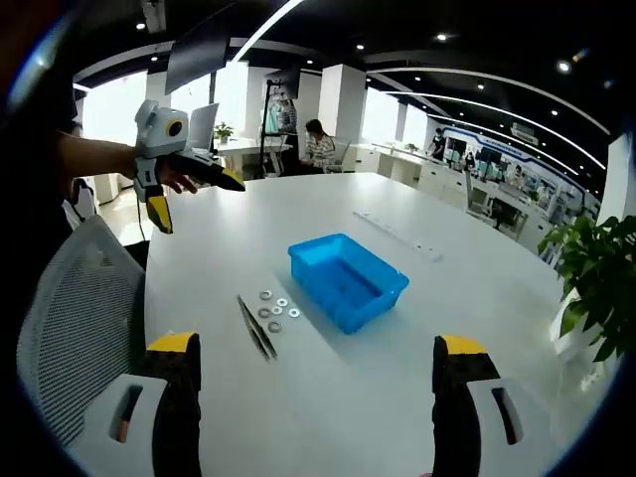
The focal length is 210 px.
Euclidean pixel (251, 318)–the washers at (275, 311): 4 cm
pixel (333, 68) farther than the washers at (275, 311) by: 299 cm
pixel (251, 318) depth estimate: 27 cm
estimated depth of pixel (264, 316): 28 cm
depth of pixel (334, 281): 36 cm
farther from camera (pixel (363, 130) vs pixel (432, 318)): pixel (363, 130)
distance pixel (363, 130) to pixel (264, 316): 499 cm
